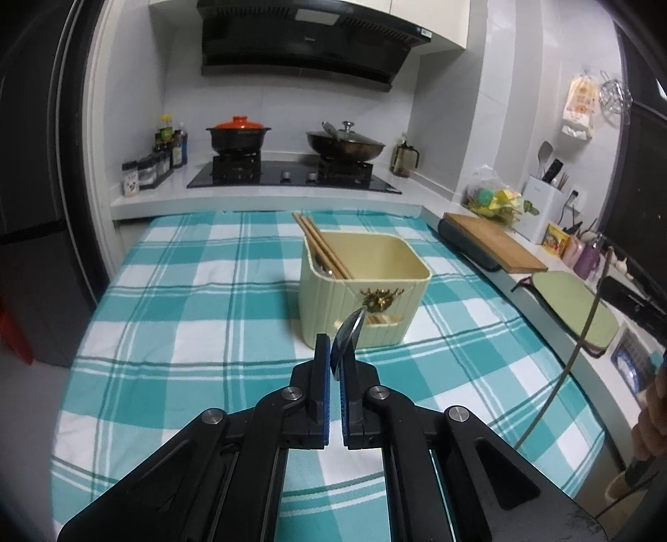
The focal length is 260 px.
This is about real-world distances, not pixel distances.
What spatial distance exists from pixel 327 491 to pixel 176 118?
1371mm

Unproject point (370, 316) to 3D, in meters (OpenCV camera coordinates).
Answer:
(0.051, 0.053, 0.331)

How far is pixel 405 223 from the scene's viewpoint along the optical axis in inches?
31.18

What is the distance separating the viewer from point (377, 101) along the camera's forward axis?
1078 mm

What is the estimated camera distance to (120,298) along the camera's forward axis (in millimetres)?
347

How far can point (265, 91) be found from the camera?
0.932m

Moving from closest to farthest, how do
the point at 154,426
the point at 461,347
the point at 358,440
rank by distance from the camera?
the point at 358,440, the point at 154,426, the point at 461,347

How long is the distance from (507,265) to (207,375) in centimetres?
63.1

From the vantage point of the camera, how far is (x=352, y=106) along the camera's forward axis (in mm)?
1072

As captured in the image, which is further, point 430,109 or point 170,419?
point 430,109

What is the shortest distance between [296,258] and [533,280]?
553 mm

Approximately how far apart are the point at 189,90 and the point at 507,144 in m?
1.429

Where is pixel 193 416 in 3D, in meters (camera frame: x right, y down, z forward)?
(-0.158, 0.161, 0.232)

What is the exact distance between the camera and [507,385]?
12.53 inches

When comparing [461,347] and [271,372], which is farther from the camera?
[461,347]

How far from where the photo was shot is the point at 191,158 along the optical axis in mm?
1016

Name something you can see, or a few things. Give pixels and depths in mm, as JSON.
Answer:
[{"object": "metal spoon", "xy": [352, 327], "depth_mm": 122}, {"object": "lidded wok", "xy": [345, 144], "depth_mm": 826}, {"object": "orange-lidded pot", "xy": [239, 134], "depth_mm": 751}, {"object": "checked cloth", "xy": [188, 292], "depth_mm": 400}, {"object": "cream utensil holder", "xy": [363, 284], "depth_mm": 289}, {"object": "wooden cutting board", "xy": [496, 242], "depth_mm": 608}]

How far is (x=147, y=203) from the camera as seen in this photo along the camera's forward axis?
0.579 metres
